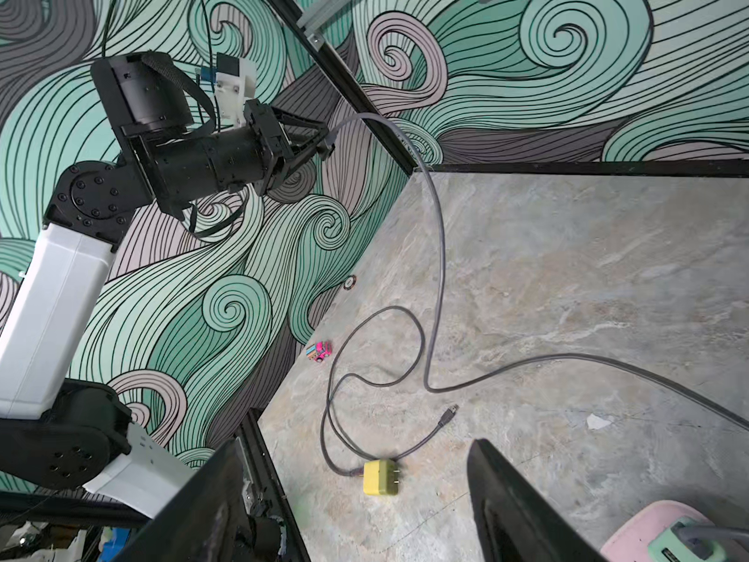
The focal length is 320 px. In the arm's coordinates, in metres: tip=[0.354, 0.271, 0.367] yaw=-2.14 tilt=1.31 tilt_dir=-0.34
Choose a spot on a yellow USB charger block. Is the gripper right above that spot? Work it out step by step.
Yellow USB charger block: at (379, 471)
Where the gripper would land: (598, 558)
Gap right in the picture ≈ -0.227 m
Gap up in the picture ≈ 0.098 m
Picture right, in the arm's axes = (cos(yaw), sin(yaw)) = (cos(-2.14), sin(-2.14)) = (-0.539, -0.842)
Picture up, in the arm's axes = (-sin(yaw), cos(yaw)) = (0.842, -0.539)
Move = gap right × picture right + gap up × picture up = -0.227 × (-0.539, -0.842) + 0.098 × (0.842, -0.539) = (0.205, 0.138) m
Target = tip + move = (0.354, 0.271) + (0.205, 0.138) = (0.559, 0.409) m
Length of the move = √(0.205² + 0.138²) = 0.247 m
Lined up (within 0.02 m)? 0.247 ≥ 0.02, so no
